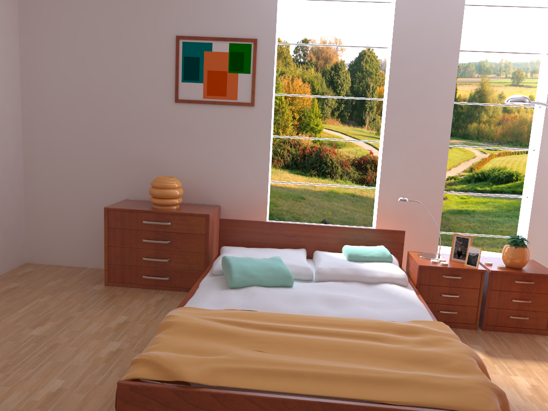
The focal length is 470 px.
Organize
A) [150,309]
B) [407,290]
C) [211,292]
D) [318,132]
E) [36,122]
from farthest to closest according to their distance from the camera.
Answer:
[318,132] → [36,122] → [150,309] → [407,290] → [211,292]

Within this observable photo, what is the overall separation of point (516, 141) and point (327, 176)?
2.17m

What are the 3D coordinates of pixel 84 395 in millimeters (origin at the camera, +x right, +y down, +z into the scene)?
(-886, 889, 2223)

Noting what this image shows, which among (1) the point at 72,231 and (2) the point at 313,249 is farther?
(1) the point at 72,231

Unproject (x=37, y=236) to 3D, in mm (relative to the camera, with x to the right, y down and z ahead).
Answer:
(-2051, 267, 4111)

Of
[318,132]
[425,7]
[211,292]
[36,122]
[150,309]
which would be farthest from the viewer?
[318,132]

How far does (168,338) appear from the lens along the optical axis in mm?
2134

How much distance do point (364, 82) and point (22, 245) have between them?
406cm

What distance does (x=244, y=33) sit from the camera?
3.71 metres

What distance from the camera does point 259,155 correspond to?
384 centimetres

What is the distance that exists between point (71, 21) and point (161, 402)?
3214 millimetres

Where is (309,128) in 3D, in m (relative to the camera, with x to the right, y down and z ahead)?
(0.44, -0.94, 5.83)

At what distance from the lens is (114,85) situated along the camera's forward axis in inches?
152

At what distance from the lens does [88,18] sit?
12.4 feet

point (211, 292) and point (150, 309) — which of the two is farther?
point (150, 309)

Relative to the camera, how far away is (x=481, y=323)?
3.22m

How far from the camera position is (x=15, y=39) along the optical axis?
3806 millimetres

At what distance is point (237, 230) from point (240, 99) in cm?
105

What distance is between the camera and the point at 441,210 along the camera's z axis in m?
3.80

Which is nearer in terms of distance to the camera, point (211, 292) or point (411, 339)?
point (411, 339)

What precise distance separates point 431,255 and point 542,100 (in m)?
1.52

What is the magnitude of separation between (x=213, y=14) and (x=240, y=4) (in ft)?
0.72

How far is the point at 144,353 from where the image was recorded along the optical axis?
1.98 m
